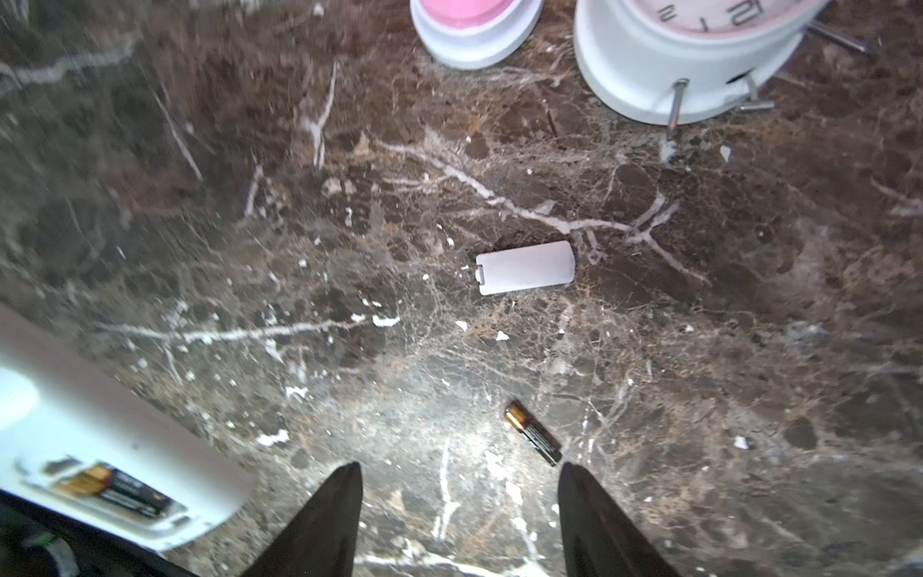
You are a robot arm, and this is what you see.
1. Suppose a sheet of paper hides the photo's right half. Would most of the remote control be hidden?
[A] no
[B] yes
A
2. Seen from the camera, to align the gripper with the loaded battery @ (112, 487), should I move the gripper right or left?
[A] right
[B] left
B
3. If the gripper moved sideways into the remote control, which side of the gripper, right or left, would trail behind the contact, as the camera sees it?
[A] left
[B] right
B
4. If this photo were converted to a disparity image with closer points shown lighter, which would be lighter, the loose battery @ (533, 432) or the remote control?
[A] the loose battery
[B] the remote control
B
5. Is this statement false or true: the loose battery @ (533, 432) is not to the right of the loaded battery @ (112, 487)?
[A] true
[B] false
B
